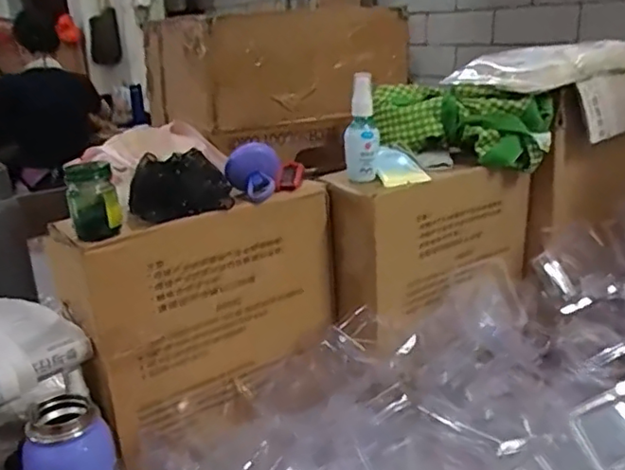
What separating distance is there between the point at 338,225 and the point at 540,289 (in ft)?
0.92

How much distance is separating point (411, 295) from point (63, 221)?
15.68 inches

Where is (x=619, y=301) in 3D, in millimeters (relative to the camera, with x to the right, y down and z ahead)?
(371, 81, 747)

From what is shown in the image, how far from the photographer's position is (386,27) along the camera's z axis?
37.07 inches

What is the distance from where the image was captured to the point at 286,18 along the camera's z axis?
803 millimetres

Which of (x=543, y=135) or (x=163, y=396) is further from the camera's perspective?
(x=543, y=135)

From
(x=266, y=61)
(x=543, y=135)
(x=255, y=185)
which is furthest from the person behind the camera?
(x=266, y=61)

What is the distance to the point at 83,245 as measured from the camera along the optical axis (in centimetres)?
56.5

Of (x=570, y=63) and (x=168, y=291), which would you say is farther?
(x=570, y=63)

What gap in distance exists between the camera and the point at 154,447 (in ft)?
2.09

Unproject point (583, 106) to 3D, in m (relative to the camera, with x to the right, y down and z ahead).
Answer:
(0.332, -0.157, 0.758)

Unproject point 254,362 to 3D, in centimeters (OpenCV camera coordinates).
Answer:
(-6.7, 14.6, 70.9)

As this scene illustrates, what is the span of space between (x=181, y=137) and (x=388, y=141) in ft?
0.94

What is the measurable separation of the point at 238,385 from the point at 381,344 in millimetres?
170

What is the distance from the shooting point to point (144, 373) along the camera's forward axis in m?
0.62

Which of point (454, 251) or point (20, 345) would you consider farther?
point (454, 251)

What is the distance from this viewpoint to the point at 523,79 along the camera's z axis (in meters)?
0.75

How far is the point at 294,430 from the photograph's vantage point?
600 mm

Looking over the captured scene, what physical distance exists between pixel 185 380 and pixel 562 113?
55.3 cm

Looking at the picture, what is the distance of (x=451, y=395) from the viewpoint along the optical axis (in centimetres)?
67.1

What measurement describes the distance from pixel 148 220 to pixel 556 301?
1.669ft

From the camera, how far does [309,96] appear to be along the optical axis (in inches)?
35.70

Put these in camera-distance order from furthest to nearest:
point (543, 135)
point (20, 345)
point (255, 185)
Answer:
point (543, 135) → point (255, 185) → point (20, 345)
